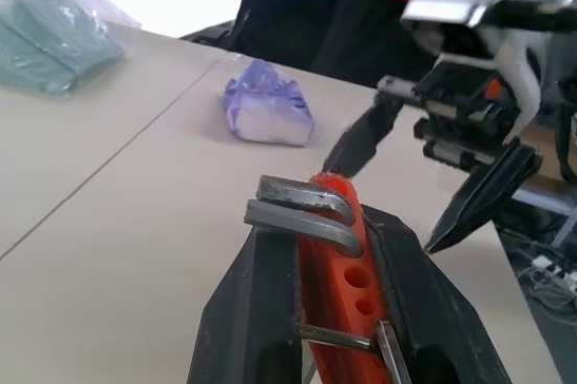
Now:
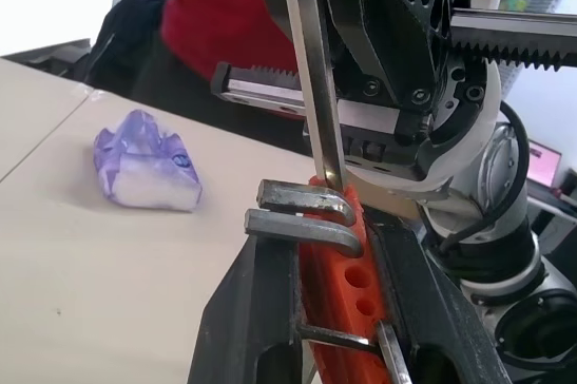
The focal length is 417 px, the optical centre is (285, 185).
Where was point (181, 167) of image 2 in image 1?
[297, 107]
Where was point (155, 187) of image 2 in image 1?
[271, 122]
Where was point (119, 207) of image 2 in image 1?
[242, 141]
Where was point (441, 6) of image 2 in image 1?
moved
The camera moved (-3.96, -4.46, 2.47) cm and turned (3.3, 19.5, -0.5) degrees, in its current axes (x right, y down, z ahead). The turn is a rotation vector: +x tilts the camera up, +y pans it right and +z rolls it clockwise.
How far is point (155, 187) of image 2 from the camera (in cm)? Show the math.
Same point in image 1: (271, 122)
Lens distortion: small
Corrected for the turn = (271, 122) rotated by (-3.3, -19.5, 0.5) degrees = (123, 142)
Disparity in y = 142 - 187 = -45 px
Pixels from centre = 142 - 185 = -43 px
Depth = (focal length * move down - pixels from centre * move ahead) / disparity = (417 * (-4.46) - (-43) * 2.47) / (-45) = (-1859.82 - (-106.21)) / (-45) = -1753.61 / (-45) = 39.0 cm
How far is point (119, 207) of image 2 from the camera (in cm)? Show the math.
Same point in image 1: (242, 141)
Lens distortion: small
Corrected for the turn = (242, 141) rotated by (-3.3, -19.5, 0.5) degrees = (88, 161)
Disparity in y = 161 - 207 = -46 px
Pixels from centre = 161 - 185 = -24 px
Depth = (focal length * move down - pixels from centre * move ahead) / disparity = (417 * (-4.46) - (-24) * 2.47) / (-46) = (-1859.82 - (-59.28)) / (-46) = -1800.54 / (-46) = 39.1 cm
